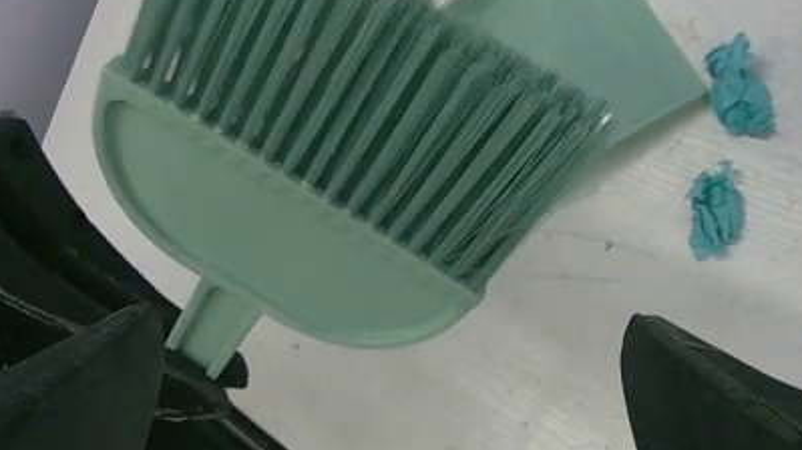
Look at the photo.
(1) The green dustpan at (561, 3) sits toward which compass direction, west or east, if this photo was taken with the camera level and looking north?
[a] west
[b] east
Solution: [b] east
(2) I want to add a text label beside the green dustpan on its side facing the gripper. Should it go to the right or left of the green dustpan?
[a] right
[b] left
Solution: [b] left
